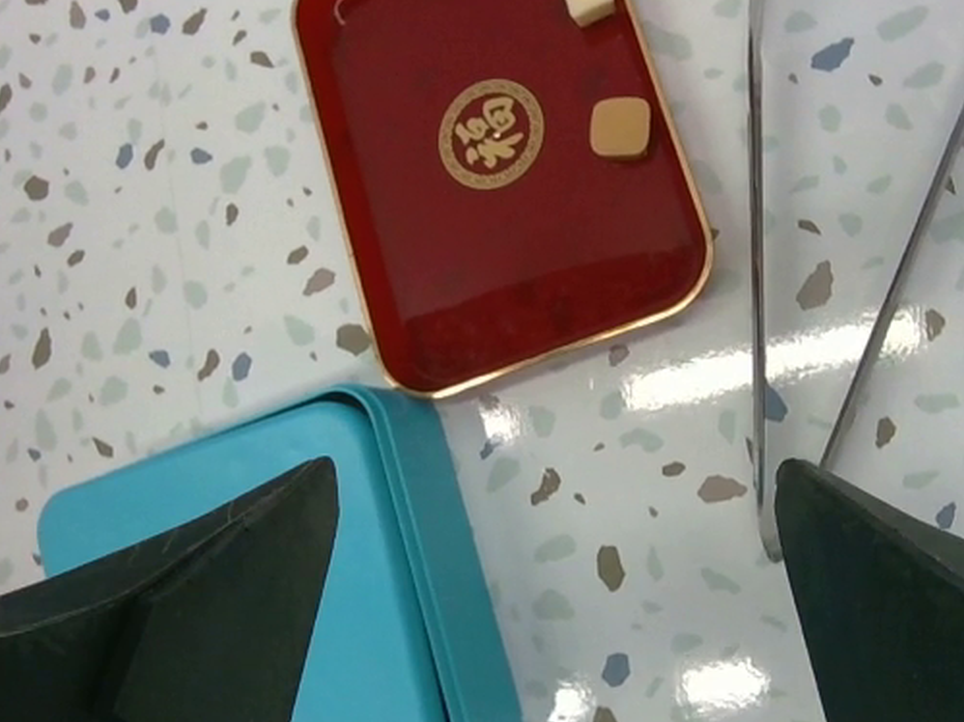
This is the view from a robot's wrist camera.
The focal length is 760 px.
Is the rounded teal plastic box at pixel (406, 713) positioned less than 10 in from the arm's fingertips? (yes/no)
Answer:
Yes.
